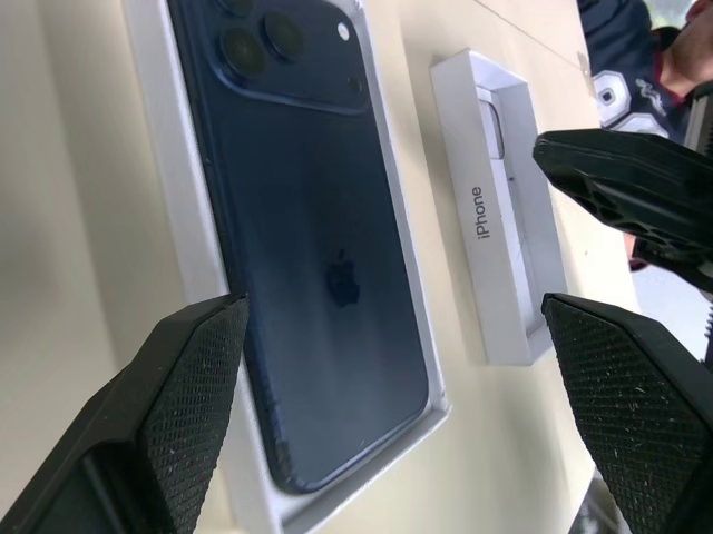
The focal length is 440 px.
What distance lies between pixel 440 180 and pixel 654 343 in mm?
206

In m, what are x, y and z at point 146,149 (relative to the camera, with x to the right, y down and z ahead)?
(-0.061, -0.034, 0.126)

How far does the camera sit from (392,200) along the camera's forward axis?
17.5cm

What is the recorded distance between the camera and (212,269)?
4.29 inches

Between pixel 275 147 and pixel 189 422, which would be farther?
pixel 275 147

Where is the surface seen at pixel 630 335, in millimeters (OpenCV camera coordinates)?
(45, 11, 72)

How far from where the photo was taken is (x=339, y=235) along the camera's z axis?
0.476 ft

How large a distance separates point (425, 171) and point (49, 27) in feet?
0.606

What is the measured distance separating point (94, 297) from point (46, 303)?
0.011 meters

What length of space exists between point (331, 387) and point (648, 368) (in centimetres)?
8.5

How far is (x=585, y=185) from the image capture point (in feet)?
0.483

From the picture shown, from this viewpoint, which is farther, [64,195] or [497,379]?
[497,379]

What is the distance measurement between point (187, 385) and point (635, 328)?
0.075 metres

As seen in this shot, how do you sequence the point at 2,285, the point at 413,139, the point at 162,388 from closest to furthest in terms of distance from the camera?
the point at 162,388 → the point at 2,285 → the point at 413,139

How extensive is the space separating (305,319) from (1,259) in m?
0.073

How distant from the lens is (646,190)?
0.141m

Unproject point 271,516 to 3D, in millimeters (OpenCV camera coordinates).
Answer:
(-22, 64, 112)

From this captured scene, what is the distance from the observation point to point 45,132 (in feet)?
0.354

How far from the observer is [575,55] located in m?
0.640

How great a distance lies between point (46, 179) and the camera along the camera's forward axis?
106 mm

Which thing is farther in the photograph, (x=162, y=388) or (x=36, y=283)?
(x=36, y=283)

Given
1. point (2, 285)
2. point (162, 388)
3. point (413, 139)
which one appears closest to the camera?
point (162, 388)

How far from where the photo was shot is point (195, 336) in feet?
0.239
